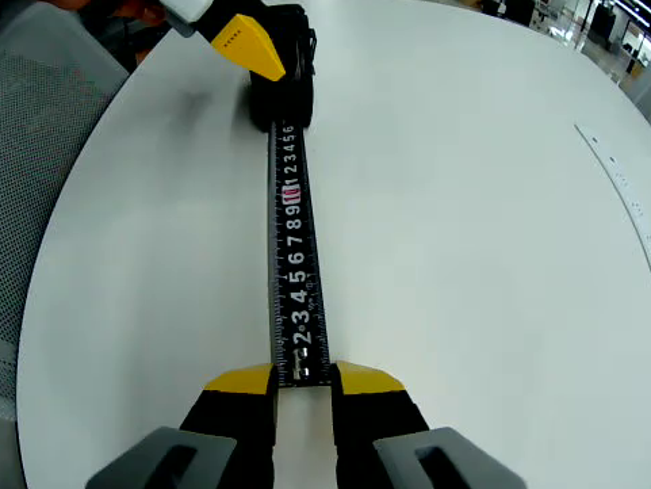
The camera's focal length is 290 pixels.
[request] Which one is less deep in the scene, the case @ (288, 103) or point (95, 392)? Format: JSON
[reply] {"value": "point (95, 392)"}
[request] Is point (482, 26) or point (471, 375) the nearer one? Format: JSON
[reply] {"value": "point (471, 375)"}
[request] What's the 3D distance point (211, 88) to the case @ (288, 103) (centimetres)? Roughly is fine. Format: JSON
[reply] {"value_cm": 12}
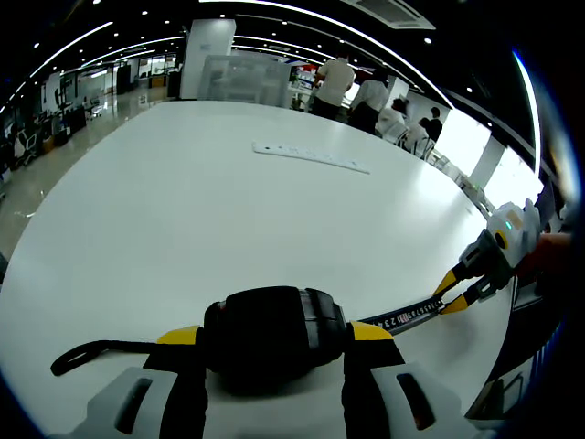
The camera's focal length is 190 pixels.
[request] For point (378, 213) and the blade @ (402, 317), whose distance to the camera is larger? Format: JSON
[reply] {"value": "point (378, 213)"}
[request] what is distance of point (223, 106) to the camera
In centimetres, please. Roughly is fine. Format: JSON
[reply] {"value_cm": 63}
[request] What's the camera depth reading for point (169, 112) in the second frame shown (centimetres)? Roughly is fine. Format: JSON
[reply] {"value_cm": 50}
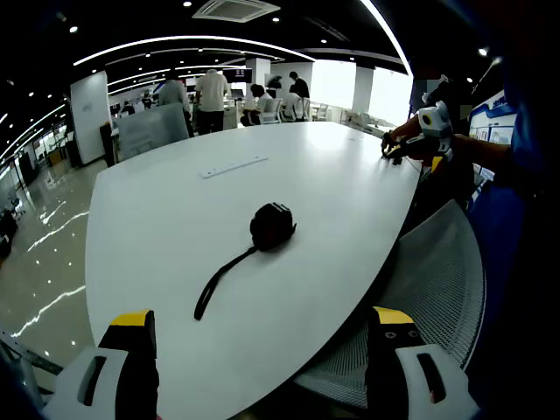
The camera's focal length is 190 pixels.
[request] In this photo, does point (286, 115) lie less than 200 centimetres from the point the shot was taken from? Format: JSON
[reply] {"value": false}
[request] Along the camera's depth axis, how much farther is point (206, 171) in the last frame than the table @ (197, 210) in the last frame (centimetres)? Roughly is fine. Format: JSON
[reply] {"value_cm": 18}
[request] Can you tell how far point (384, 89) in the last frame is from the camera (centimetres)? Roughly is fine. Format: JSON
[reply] {"value_cm": 337}
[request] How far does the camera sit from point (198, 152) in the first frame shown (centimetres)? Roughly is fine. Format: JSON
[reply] {"value_cm": 20}
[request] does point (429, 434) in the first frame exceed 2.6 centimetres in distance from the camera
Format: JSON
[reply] {"value": true}
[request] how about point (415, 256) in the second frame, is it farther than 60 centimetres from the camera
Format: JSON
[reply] {"value": false}
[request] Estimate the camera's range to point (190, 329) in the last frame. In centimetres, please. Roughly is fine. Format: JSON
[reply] {"value_cm": 23}
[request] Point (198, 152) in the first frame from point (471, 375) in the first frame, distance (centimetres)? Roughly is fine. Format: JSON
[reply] {"value_cm": 24}
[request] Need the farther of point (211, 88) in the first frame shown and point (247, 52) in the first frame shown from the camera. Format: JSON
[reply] {"value": "point (211, 88) in the first frame shown"}
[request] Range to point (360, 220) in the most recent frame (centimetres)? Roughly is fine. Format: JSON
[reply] {"value_cm": 45}
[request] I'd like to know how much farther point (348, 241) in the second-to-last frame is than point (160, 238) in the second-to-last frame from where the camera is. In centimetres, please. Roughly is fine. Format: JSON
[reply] {"value_cm": 7}
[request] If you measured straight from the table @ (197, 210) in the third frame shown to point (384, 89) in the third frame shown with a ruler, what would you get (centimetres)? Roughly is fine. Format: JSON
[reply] {"value_cm": 573}
